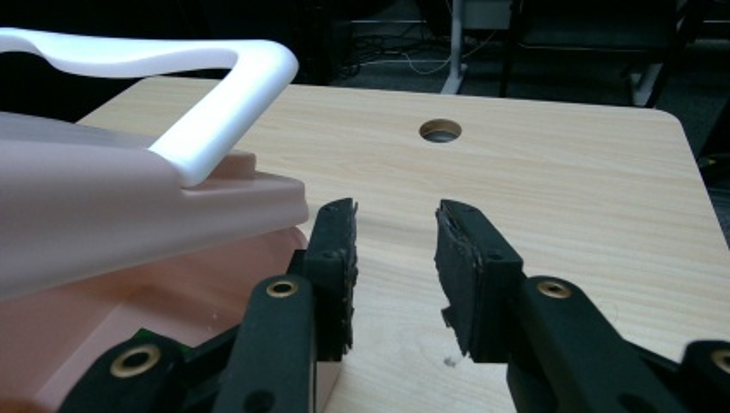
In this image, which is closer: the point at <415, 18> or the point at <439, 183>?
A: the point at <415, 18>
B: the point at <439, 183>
B: the point at <439, 183>
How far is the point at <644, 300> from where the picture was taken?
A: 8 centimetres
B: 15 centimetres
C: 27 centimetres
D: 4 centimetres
C: 27 centimetres
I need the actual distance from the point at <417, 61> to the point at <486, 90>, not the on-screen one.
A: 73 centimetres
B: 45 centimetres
B: 45 centimetres
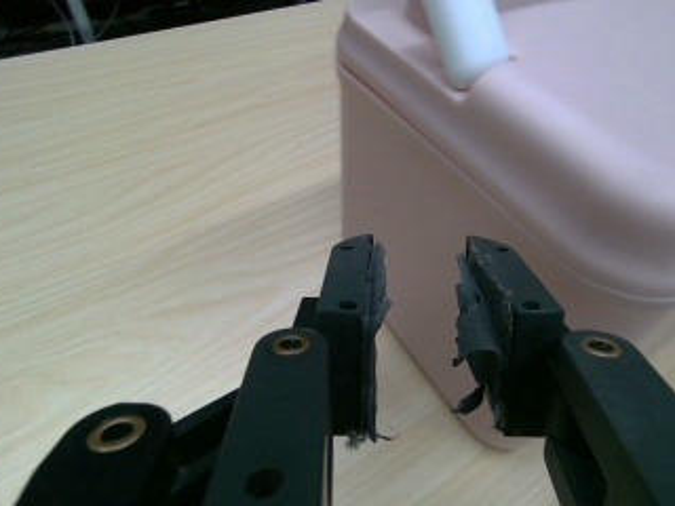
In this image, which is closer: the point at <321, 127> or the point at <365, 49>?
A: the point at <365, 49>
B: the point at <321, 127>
A: the point at <365, 49>
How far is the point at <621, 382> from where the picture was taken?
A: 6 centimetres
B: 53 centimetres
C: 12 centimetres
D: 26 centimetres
A: 6 centimetres
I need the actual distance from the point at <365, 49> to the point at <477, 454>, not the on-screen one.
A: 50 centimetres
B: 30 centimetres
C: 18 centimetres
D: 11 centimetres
C: 18 centimetres
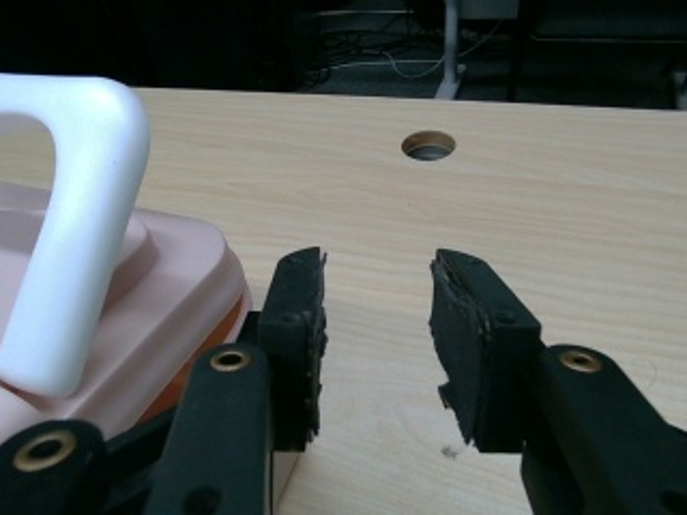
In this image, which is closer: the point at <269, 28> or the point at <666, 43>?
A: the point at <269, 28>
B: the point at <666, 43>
B: the point at <666, 43>
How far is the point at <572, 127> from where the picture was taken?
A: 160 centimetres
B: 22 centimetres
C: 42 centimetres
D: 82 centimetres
C: 42 centimetres
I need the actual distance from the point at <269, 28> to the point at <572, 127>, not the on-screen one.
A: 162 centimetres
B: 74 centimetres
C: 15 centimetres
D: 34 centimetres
A: 162 centimetres
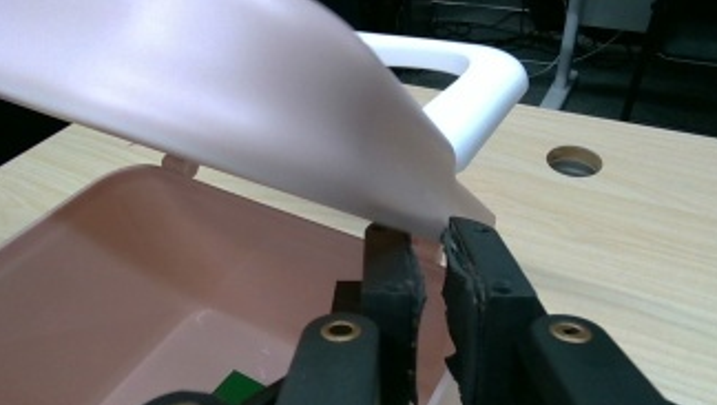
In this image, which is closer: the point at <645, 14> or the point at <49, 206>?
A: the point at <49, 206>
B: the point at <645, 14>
A: the point at <49, 206>
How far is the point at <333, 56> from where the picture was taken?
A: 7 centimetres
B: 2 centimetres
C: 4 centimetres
A: 7 centimetres
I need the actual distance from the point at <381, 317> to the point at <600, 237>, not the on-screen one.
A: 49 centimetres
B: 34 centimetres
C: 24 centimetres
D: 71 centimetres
B: 34 centimetres
